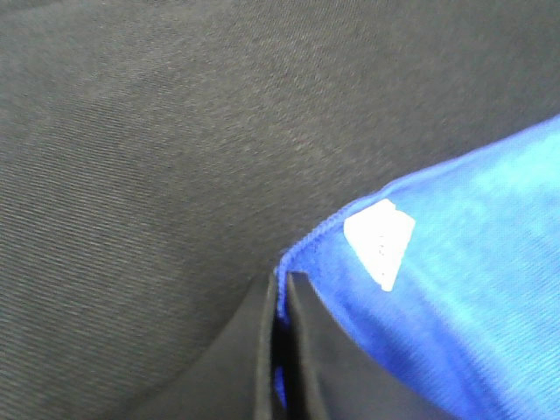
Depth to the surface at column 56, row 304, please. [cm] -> Approximately 18.2 cm.
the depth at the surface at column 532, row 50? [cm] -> 23.1 cm from the camera.
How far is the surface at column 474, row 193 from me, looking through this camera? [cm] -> I'd estimate 19.1 cm.
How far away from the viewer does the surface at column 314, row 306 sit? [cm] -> It's roughly 9.6 cm from the lens.
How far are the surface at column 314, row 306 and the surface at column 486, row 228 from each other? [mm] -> 117 mm
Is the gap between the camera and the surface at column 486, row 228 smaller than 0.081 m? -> no
